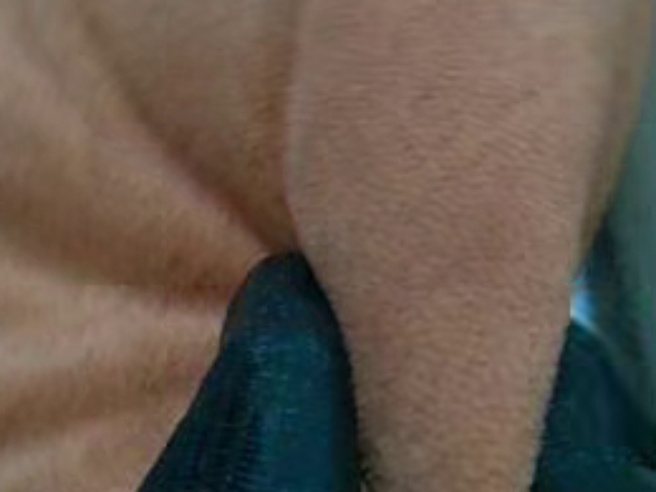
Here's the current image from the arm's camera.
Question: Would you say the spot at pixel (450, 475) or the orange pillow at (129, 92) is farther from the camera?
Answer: orange pillow at (129, 92)

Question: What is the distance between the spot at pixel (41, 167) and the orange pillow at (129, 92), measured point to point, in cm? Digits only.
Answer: 1.4

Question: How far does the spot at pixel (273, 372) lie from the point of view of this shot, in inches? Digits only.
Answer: 2.8

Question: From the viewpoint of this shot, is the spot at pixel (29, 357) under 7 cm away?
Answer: nope

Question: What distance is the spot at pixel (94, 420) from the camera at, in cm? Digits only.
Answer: 10.2

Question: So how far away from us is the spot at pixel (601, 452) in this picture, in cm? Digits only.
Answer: 6.4

